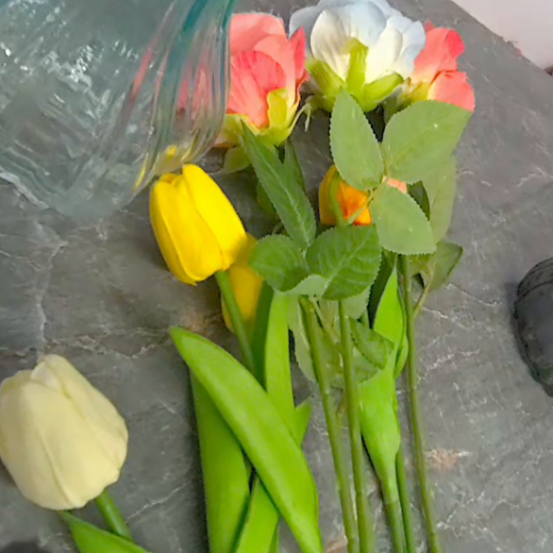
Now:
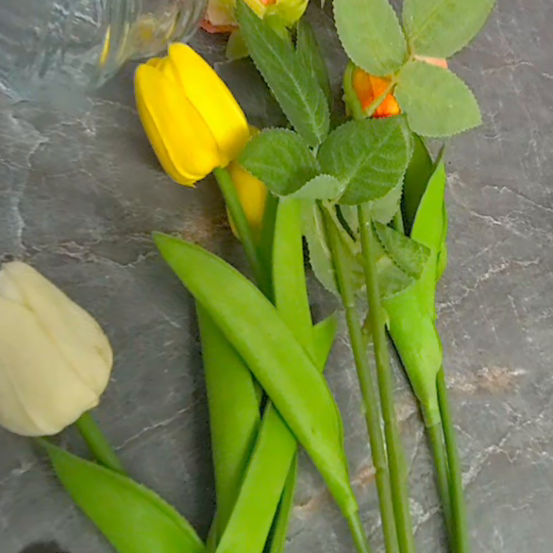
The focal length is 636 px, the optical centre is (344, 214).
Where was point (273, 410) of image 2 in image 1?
[260, 486]
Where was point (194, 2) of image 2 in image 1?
[208, 131]
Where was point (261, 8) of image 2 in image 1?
[256, 131]
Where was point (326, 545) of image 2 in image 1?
out of view
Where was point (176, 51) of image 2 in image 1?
[188, 170]
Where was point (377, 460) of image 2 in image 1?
[349, 531]
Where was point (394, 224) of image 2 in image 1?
[362, 319]
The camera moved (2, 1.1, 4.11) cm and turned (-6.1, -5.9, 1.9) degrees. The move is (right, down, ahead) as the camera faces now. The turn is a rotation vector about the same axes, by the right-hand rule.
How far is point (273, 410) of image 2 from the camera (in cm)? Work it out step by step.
Same point in image 1: (260, 486)
Lens distortion: small, but non-square pixels can throw off triangulation
Depth by eye ≈ 21.6 cm
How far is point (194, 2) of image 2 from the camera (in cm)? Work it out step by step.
Same point in image 1: (208, 131)
Lens distortion: small, but non-square pixels can throw off triangulation
Depth by eye ≈ 20.9 cm
